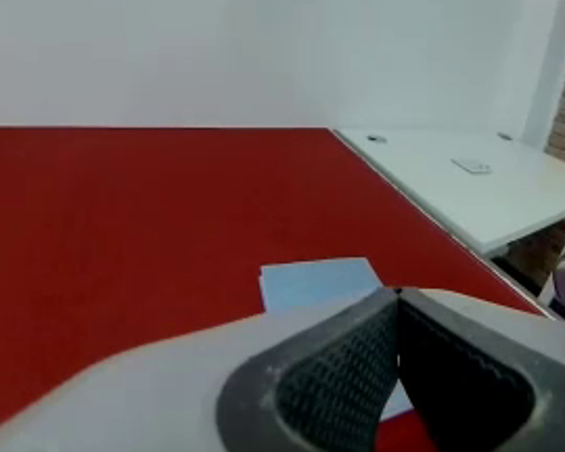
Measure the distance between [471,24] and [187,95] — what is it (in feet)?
3.217

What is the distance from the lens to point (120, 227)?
1.617ft

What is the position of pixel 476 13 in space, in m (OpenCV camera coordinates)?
(0.654, -0.747, 0.799)

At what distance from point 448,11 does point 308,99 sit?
582mm

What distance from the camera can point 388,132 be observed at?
948mm

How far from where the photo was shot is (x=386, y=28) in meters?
0.782

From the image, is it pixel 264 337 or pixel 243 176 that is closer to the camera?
pixel 264 337

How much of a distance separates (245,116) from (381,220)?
50.3 cm

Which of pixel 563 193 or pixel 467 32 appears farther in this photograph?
pixel 467 32

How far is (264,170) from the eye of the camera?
2.223 feet

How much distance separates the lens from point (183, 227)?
50.7cm

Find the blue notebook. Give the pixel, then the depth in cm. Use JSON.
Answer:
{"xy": [319, 285], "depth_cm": 40.4}

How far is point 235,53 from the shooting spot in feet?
2.446

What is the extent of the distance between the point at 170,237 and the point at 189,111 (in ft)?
1.470

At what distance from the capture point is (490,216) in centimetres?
55.4

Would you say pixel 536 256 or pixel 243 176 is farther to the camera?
pixel 536 256

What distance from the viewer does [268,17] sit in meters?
0.707

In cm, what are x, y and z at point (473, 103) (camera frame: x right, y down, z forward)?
(74.3, -46.8, 102.1)
